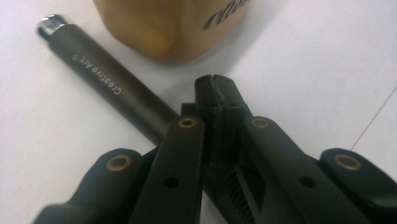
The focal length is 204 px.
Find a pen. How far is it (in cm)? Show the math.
Position in the image: (105, 84)
Endpoints: (95, 87), (118, 61)
Apparent size = sqrt((118 - 95)^2 + (87 - 61)^2) = 35 px
Physical size: about 1.7 cm
Depth = focal length * physical size / apparent size = 204 * 1.7 / 35 = 9.9 cm
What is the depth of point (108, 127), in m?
0.107
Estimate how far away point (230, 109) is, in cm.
8.0
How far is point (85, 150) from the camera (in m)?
0.105
